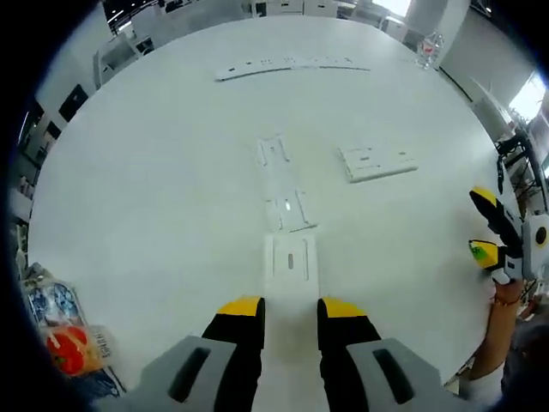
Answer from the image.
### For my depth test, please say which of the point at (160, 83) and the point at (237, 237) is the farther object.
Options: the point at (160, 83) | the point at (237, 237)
the point at (160, 83)

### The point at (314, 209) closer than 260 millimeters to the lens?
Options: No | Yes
Yes

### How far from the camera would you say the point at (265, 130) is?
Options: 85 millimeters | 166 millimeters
166 millimeters

